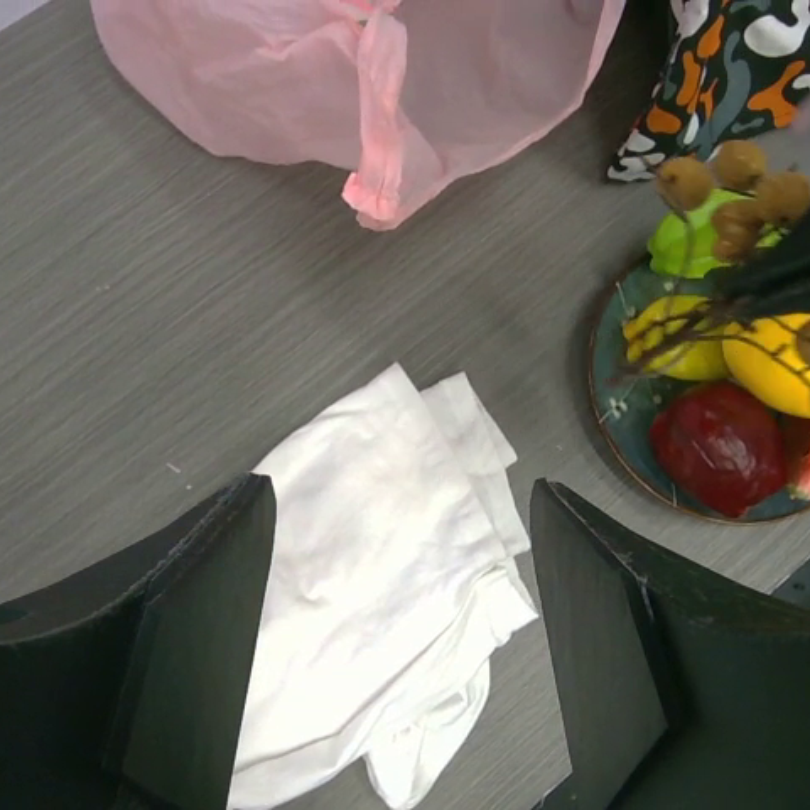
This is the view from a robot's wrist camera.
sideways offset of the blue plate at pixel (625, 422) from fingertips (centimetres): right by 15.3
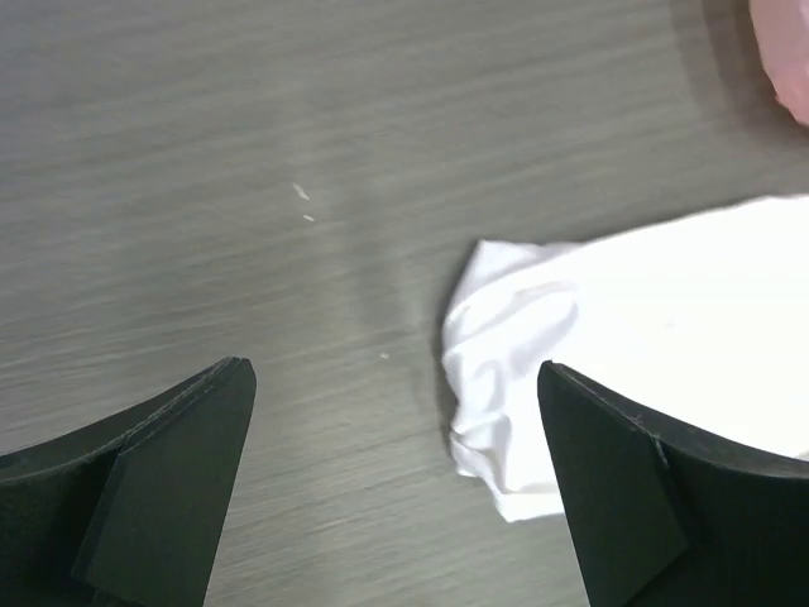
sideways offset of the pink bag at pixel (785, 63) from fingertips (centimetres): right by 23.8
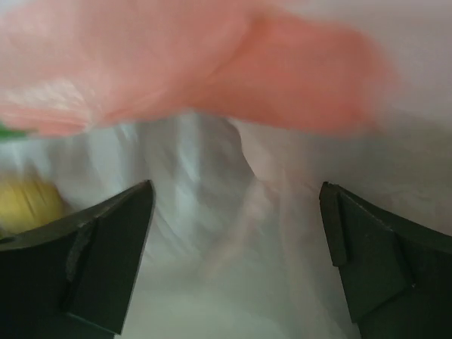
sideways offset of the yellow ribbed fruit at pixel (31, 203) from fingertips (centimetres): left by 11.8
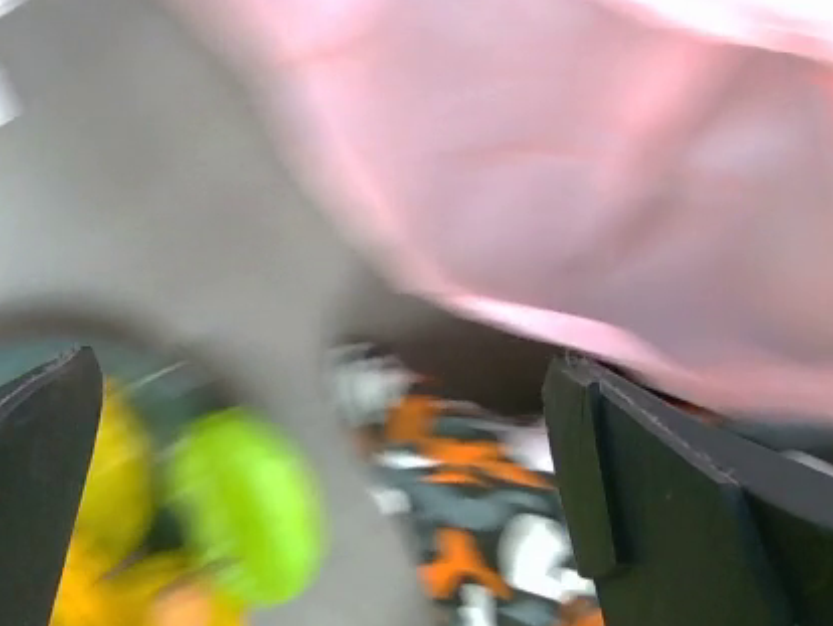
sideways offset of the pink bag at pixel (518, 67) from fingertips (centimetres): right by 9.3
